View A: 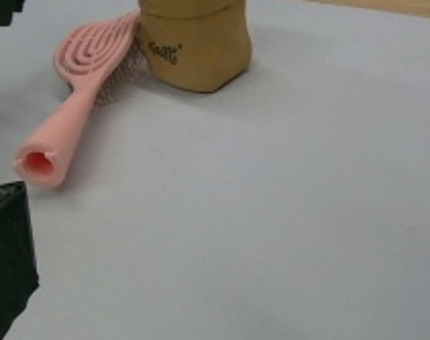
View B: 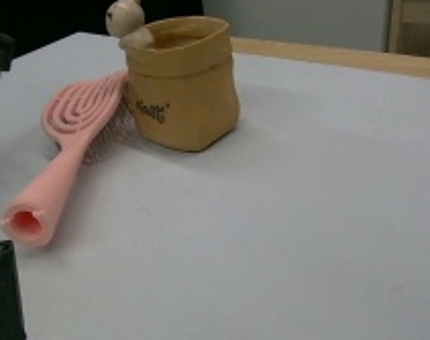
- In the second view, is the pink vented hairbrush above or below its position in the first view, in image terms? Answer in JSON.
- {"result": "below"}
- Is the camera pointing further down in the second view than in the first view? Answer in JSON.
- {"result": "no"}
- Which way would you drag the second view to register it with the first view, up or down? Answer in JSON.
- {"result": "up"}
